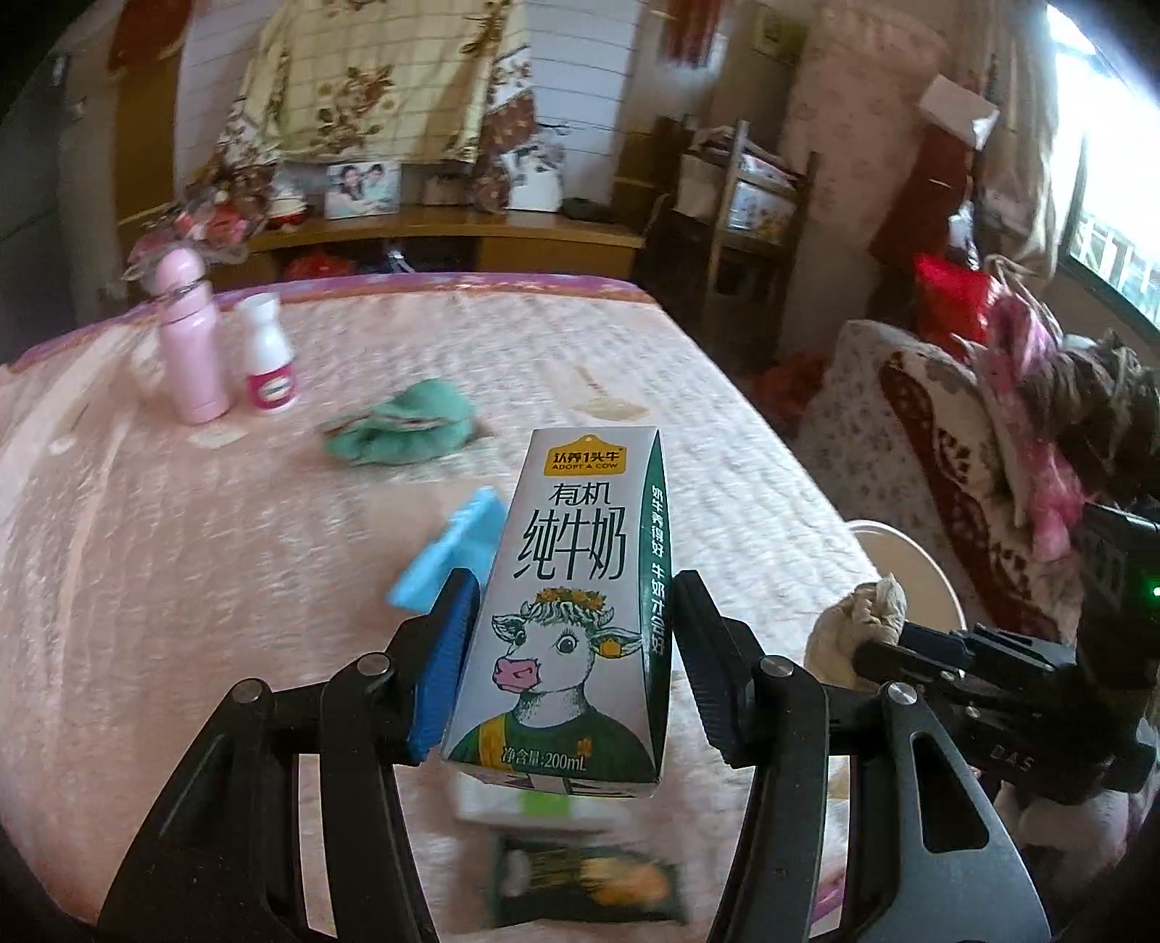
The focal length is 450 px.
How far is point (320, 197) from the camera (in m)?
1.125
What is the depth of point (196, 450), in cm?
29.5
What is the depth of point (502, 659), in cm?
9.3
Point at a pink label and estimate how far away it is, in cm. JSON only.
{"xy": [275, 387], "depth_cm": 33.3}
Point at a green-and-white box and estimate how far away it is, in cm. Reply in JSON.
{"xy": [562, 705], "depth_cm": 8.4}
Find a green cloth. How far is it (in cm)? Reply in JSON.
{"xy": [428, 421], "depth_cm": 30.0}
